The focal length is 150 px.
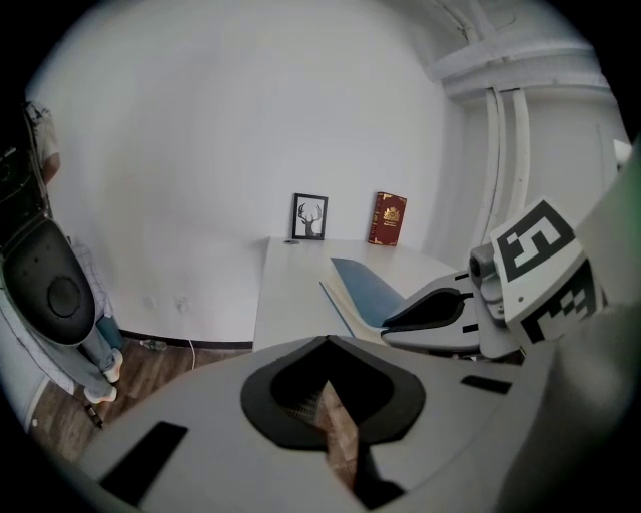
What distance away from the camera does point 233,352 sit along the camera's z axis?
782mm

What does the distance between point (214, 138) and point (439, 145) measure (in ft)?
4.069

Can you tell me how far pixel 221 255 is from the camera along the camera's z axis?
0.619 meters

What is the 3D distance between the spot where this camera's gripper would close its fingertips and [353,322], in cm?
13.9

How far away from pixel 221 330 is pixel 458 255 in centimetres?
168.8

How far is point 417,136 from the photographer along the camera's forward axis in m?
0.644

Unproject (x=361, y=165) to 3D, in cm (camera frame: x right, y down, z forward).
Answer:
(18.9, -43.7, 64.5)

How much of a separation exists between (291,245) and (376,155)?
1.976 feet

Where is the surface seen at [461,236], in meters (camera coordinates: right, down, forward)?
(1.051, -0.154, 0.892)

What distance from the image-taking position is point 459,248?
2.977 feet

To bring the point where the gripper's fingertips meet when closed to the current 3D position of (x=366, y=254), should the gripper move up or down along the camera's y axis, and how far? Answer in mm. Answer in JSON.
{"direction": "up", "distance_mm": 62}

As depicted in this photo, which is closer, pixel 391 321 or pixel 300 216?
pixel 391 321

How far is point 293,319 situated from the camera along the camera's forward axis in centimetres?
22.2

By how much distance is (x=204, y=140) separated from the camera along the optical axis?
1.400 ft

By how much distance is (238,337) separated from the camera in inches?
31.26

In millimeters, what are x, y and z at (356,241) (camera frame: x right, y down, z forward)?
(177, -79, 757)

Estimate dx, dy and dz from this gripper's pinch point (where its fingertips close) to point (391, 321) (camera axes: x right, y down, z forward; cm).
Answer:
(7.6, 2.4, 5.6)

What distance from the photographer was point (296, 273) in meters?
0.371

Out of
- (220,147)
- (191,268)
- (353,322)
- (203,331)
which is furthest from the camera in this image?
(203,331)

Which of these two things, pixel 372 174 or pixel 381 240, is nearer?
pixel 372 174

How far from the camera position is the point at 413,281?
0.394 m

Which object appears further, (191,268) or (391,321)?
(191,268)

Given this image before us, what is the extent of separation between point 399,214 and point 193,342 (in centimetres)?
143.8

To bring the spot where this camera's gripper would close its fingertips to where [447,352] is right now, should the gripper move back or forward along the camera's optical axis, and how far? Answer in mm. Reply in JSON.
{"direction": "back", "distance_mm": 18}

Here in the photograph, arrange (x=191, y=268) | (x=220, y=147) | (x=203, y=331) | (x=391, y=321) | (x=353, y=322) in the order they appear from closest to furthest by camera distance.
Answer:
(x=391, y=321) → (x=353, y=322) → (x=220, y=147) → (x=191, y=268) → (x=203, y=331)

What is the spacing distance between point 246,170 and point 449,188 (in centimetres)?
125.3

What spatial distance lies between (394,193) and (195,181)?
950 mm
